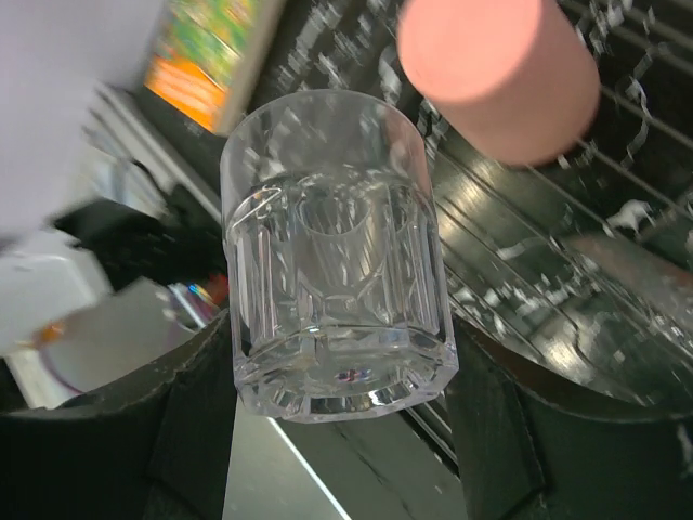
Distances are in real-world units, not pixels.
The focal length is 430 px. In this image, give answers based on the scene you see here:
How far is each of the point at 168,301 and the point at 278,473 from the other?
250mm

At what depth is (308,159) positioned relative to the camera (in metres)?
0.118

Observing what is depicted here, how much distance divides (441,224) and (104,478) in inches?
12.26

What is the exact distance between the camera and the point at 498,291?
0.323 m

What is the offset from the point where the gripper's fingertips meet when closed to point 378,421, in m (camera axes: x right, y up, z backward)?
(0.027, -0.123, -0.234)

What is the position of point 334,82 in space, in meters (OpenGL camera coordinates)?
(-0.015, 0.167, -0.388)

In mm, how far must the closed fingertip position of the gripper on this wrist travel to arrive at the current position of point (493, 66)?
117

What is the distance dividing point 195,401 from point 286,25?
41.9 centimetres

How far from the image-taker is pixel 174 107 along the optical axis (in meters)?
0.518

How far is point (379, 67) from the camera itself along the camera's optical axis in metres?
0.363

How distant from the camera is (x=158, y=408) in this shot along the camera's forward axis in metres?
0.073

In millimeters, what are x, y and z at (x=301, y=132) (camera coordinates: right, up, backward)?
(-14, 38, -124)

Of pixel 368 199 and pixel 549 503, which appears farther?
pixel 368 199

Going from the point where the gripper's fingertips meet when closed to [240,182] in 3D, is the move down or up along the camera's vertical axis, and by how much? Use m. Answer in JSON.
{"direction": "up", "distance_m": 0.043}

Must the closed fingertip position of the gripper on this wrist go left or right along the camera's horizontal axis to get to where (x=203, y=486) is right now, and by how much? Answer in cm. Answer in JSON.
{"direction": "left", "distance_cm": 3.1}

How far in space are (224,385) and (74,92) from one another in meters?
0.632

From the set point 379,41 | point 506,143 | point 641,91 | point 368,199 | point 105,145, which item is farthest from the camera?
point 105,145

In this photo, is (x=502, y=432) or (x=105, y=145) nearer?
(x=502, y=432)

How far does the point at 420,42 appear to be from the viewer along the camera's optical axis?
7.24 inches

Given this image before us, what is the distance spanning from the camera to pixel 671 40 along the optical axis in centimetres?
25.8

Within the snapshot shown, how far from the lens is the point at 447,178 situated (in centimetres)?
33.8

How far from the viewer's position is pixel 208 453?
0.314 feet

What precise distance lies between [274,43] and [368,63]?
0.116 meters

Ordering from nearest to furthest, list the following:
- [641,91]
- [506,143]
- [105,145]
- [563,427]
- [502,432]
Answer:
[563,427] → [502,432] → [506,143] → [641,91] → [105,145]

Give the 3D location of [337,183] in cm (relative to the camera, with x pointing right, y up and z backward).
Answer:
(-0.4, 2.2, -11.5)

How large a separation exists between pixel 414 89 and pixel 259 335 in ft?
0.989
